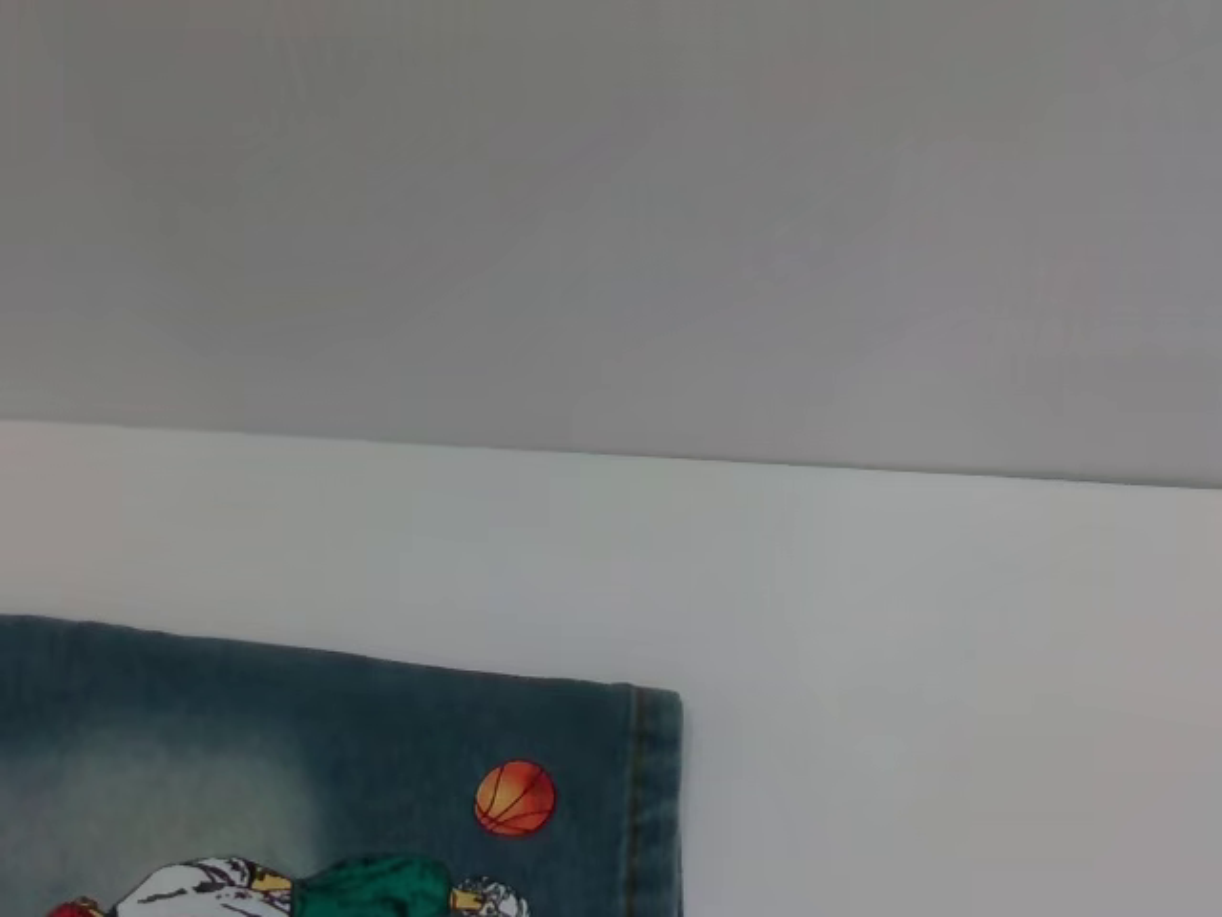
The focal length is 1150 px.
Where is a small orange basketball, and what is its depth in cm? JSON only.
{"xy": [518, 795], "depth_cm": 38.2}
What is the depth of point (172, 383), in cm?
51.7
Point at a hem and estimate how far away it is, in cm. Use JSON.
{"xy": [653, 805], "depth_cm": 37.9}
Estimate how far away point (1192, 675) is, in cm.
41.2
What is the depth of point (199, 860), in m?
0.372
